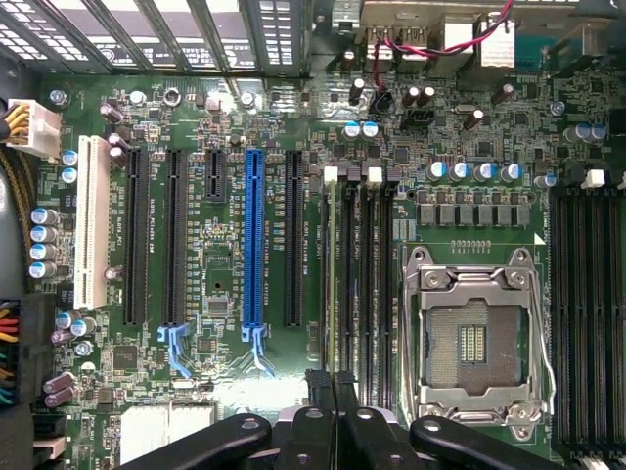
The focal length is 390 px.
the small white clip at 332,175 camera depth (millimeters): 190
distance camera to the surface at 242,133 (millimeters): 209
Euclidean the ram at 333,284–the open chip socket at 474,338 (millimeters): 82
dist the small white clip at 332,175 to the surface at 319,290 (millimeters): 61
camera-to-open chip socket at 474,338 distance (millimeters): 206
